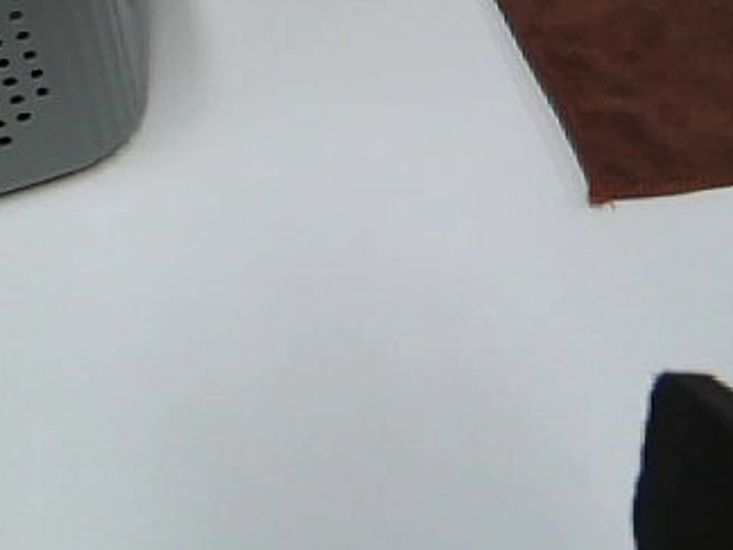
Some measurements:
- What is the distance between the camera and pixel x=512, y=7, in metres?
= 0.527
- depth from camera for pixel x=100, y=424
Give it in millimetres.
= 406
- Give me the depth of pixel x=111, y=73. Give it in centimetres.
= 43.9
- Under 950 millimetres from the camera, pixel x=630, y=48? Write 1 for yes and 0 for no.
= 1
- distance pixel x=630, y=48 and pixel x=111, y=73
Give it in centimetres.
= 23.3
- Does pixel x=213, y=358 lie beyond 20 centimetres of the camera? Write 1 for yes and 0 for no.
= 1
